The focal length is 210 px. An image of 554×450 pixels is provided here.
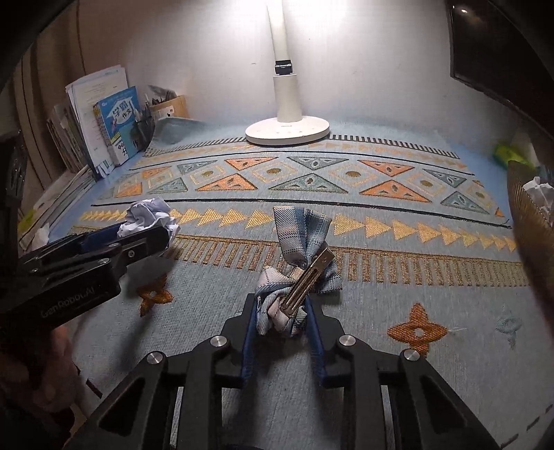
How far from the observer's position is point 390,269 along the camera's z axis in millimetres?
143

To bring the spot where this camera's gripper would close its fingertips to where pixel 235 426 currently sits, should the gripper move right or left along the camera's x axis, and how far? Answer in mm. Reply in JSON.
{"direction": "left", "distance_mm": 25}

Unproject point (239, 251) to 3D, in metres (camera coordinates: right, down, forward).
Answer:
(-0.033, 0.005, 0.172)

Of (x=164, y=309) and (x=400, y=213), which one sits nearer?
(x=164, y=309)

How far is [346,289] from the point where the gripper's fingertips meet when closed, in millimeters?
45

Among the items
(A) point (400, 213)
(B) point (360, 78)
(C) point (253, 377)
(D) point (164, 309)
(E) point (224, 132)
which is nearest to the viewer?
(C) point (253, 377)

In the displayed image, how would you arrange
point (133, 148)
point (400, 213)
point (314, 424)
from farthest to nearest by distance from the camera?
point (133, 148) → point (400, 213) → point (314, 424)

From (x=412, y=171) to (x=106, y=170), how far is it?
68.3 cm

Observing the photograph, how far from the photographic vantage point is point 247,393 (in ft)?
0.322

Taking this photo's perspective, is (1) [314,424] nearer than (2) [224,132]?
Yes

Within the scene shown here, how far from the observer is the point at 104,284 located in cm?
7.5

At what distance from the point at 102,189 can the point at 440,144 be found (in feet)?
2.390

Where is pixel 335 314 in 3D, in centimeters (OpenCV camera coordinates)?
(3.5, 4.3, 12.6)

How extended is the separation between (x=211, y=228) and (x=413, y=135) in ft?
1.392

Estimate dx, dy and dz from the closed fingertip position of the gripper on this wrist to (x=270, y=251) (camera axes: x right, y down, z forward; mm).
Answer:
(-8, -32, 39)

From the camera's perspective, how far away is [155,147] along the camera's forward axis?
1.389ft

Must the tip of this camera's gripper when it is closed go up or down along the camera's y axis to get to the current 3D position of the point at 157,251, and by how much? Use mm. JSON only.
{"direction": "up", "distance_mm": 32}

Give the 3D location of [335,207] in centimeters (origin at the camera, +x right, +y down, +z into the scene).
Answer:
(5.3, -3.6, 19.6)

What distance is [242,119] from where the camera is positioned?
17.45 inches

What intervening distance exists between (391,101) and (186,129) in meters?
0.473

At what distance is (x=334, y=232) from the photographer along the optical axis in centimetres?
17.4

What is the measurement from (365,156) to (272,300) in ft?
0.831

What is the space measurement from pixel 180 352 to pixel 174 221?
3.97 inches

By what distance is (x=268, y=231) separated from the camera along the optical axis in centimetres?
18.4

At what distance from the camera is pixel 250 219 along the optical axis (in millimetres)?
198

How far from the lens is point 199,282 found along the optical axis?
0.508 ft
